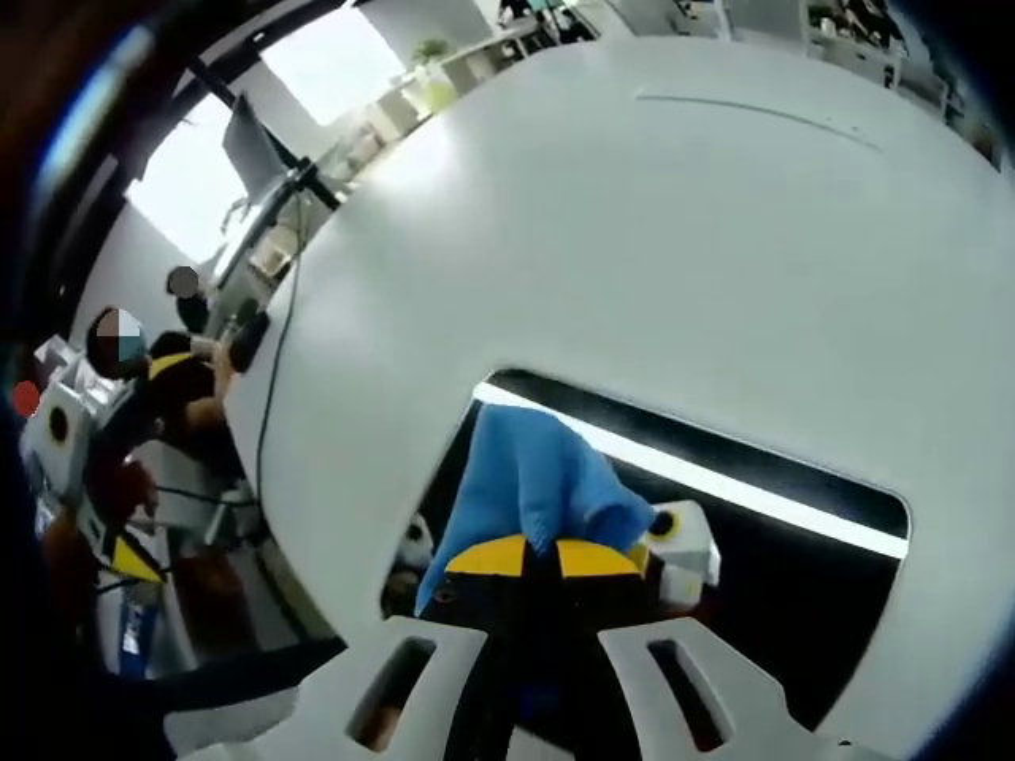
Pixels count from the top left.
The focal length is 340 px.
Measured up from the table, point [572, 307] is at 0 cm.
